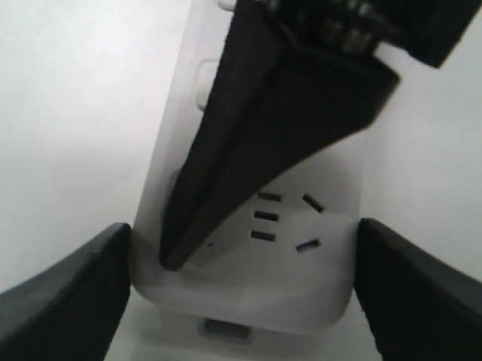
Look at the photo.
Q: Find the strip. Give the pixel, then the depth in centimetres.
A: [248, 279], 10.9 cm
